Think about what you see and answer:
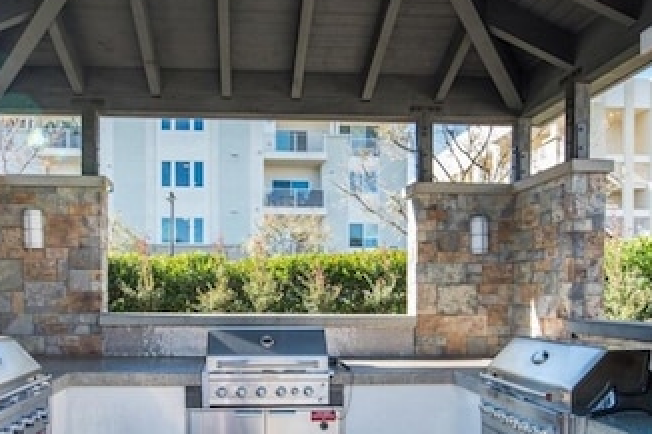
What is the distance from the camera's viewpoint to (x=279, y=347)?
4.65m

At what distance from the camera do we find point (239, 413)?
4.49 m

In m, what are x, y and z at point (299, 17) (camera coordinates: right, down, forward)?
(-0.27, -1.71, 5.55)

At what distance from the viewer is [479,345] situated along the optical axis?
613 centimetres

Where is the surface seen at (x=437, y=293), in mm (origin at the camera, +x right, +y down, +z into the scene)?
(1091, 789, 6128)

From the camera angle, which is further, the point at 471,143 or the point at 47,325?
the point at 471,143

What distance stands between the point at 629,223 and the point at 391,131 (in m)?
7.84

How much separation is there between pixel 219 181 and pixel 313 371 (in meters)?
13.4

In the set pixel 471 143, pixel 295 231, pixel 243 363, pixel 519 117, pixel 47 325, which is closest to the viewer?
pixel 243 363

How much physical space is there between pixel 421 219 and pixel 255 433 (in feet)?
9.17

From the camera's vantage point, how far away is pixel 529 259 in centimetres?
598

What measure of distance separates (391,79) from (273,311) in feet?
9.30

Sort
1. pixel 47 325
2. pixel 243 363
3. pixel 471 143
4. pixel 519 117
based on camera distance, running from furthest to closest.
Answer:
pixel 471 143
pixel 519 117
pixel 47 325
pixel 243 363

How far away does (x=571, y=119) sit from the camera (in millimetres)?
5586

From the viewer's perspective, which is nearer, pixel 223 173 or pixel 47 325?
pixel 47 325

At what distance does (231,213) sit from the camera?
1738cm

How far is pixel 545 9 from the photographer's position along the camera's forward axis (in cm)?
560

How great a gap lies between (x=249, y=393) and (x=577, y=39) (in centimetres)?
406

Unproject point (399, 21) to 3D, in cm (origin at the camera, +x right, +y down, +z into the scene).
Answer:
(62, -173, 584)

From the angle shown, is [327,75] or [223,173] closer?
[327,75]

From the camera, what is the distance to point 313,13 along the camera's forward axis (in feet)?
17.8

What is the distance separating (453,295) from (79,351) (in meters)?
3.75

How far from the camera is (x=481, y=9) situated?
5540 millimetres
